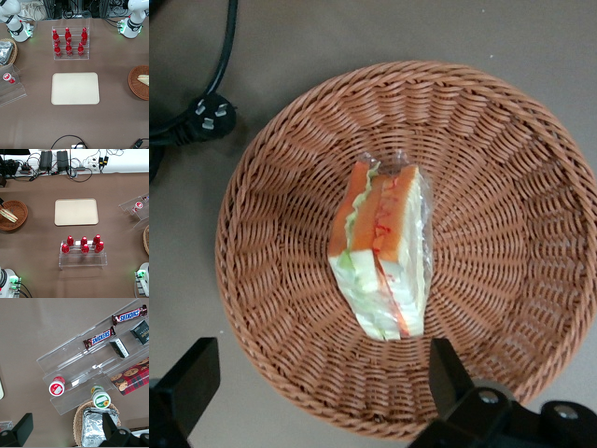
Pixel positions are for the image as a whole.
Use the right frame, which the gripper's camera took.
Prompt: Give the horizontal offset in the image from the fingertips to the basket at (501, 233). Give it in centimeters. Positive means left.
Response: -13.7

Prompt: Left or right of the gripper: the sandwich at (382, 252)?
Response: right

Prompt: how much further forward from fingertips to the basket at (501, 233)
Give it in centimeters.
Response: 14.5

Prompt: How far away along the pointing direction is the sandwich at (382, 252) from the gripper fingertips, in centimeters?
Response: 3.5

